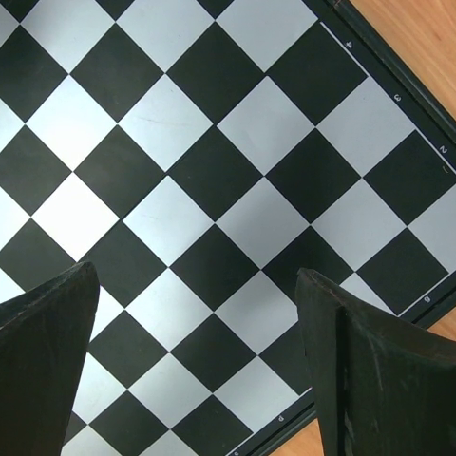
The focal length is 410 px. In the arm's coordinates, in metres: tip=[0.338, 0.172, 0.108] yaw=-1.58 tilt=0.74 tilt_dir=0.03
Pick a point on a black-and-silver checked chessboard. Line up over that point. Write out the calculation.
Black-and-silver checked chessboard: at (199, 142)
Going straight down, the gripper lands at: (207, 240)
Gap right in the image ≈ -0.002 m
Gap up in the image ≈ 0.052 m
Image right, in the arm's axes = (cos(yaw), sin(yaw)) = (cos(-1.58), sin(-1.58)) = (-0.009, -1.000)
Image up, in the arm's axes = (-sin(yaw), cos(yaw)) = (1.000, -0.009)
Move = gap right × image right + gap up × image up = -0.002 × (-0.009, -1.000) + 0.052 × (1.000, -0.009) = (0.052, 0.002) m
New position = tip + move = (0.338, 0.172) + (0.052, 0.002) = (0.390, 0.174) m
Distance to move = √(0.052² + 0.002²) = 0.052 m
Already lined up (within 0.02 m)? 0.052 ≥ 0.02, so no
